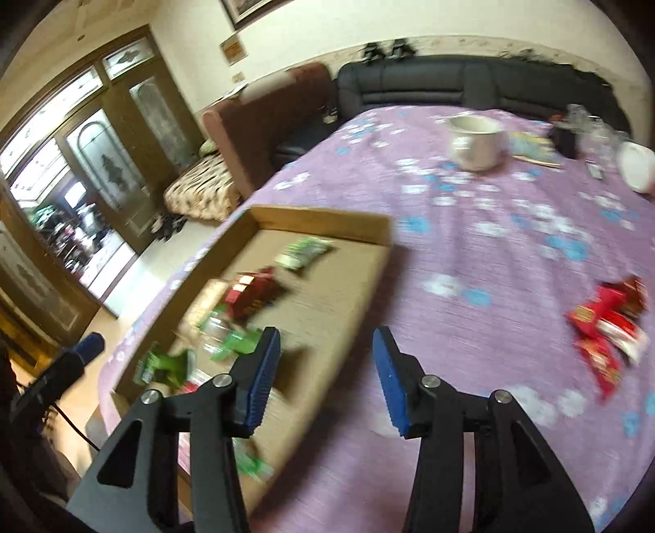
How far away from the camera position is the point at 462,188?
273mm

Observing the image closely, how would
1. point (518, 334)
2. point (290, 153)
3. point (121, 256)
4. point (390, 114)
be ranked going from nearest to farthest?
1. point (518, 334)
2. point (390, 114)
3. point (290, 153)
4. point (121, 256)

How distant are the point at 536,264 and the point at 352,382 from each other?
20.1 cm

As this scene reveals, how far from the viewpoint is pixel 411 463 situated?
0.124m

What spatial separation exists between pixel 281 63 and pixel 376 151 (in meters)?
1.950

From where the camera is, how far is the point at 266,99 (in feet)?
3.737

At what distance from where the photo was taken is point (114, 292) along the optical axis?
2115 mm

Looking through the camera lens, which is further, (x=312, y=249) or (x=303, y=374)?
(x=312, y=249)

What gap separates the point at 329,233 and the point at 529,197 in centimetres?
25.6

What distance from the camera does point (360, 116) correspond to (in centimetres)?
55.3

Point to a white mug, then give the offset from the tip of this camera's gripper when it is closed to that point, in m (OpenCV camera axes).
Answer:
(475,142), offset (0.192, -0.202, 0.122)

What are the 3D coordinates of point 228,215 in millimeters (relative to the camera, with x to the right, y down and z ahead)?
(-678, -387, 1649)

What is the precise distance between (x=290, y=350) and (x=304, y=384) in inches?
1.35

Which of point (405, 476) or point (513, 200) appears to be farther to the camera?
point (513, 200)

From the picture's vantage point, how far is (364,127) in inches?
19.06

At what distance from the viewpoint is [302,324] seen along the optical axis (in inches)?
8.67

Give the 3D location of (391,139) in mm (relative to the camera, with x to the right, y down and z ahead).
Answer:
(126, -253, 427)

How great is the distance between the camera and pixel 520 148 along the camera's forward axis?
291 millimetres

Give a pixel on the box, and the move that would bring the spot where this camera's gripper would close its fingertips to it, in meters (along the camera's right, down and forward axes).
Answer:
(319, 219), offset (-0.007, -0.093, 0.148)
